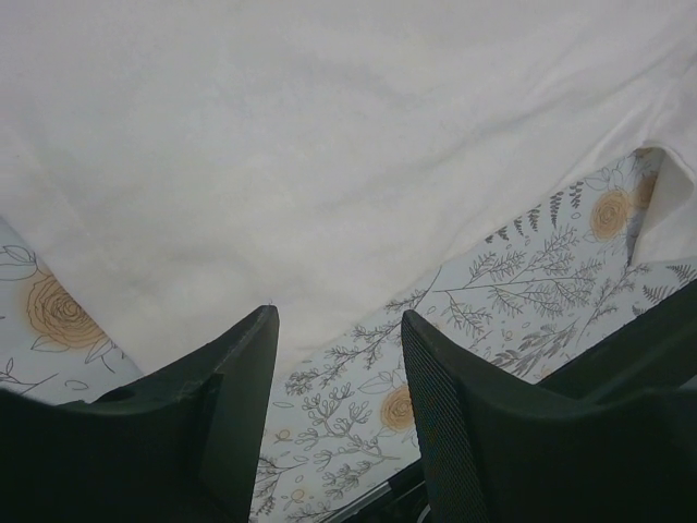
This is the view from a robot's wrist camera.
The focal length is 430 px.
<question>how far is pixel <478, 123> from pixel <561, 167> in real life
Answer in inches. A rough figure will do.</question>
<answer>3</answer>
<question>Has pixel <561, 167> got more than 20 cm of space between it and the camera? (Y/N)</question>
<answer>Y</answer>
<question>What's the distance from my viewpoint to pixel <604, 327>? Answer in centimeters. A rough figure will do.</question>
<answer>37</answer>
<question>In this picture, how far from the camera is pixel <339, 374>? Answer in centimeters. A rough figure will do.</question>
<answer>28</answer>
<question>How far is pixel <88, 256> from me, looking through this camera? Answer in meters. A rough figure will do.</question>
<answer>0.20</answer>
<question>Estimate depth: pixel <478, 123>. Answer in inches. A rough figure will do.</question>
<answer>10</answer>
